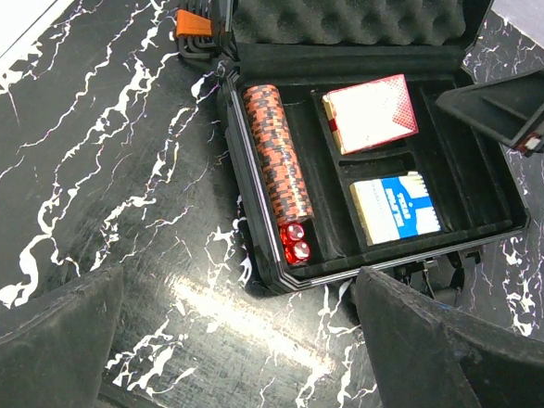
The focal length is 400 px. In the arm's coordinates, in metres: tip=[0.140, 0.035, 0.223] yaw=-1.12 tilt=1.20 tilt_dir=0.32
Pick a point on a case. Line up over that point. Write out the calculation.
Case: at (312, 46)
Spot straight below the gripper: (161, 317)
Offset right in the picture ≈ 0.124 m
Offset up in the picture ≈ 0.261 m
Picture right, in the arm's axes = (cos(yaw), sin(yaw)) = (cos(-1.12), sin(-1.12)) = (0.436, -0.900)
Picture up, in the arm's axes = (-sin(yaw), cos(yaw)) = (0.900, 0.436)
Move = offset right × picture right + offset up × picture up = 0.124 × (0.436, -0.900) + 0.261 × (0.900, 0.436) = (0.289, 0.002) m
Goal = tip + move = (0.140, 0.035) + (0.289, 0.002) = (0.429, 0.037) m
Distance to move = √(0.289² + 0.002²) = 0.289 m
Lined up already (within 0.02 m)? 0.289 ≥ 0.02, so no
